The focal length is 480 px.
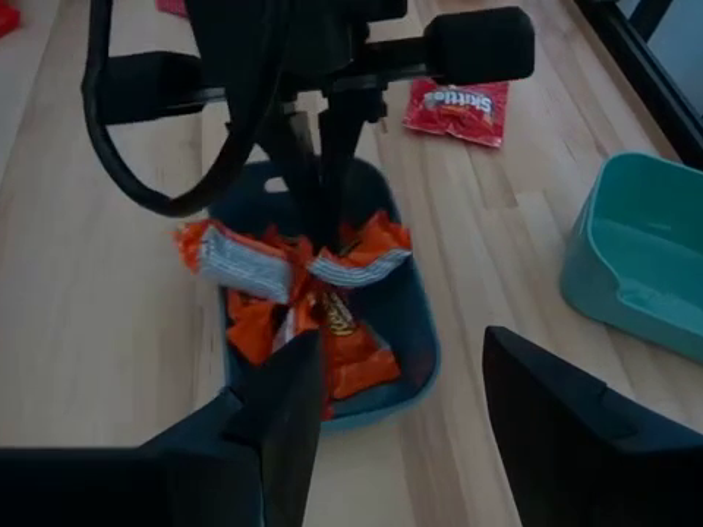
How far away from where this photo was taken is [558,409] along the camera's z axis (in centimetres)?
7.0

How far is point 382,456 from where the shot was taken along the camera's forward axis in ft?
0.828

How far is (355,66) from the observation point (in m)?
0.205

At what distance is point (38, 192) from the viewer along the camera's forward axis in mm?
329

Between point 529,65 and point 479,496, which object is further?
point 479,496

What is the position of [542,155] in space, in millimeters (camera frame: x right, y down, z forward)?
(153, -86, 383)

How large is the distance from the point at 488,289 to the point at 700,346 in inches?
4.81

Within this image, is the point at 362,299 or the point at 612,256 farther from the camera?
the point at 612,256

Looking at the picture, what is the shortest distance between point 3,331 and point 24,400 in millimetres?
47

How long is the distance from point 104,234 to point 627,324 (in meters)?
0.337

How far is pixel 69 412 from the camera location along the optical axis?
253mm

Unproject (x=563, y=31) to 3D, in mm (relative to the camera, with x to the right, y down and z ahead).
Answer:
(213, -234, 481)

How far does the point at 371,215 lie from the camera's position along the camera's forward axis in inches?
10.99

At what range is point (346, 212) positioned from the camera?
0.283m

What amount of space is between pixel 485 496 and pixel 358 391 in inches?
3.32

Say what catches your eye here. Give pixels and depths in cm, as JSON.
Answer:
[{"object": "bin", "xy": [409, 316], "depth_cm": 25.1}, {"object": "red packet", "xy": [462, 109], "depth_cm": 38.7}]

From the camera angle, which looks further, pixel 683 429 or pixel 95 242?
pixel 95 242

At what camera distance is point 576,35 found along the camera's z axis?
0.480m
